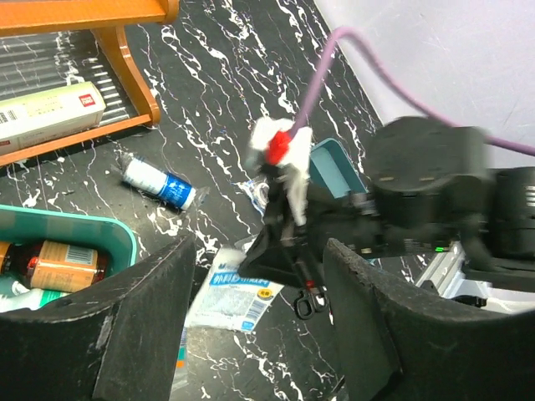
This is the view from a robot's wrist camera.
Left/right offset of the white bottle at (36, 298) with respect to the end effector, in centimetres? 19.5 centimetres left
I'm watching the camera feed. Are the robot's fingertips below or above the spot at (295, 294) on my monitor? above
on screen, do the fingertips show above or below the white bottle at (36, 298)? above
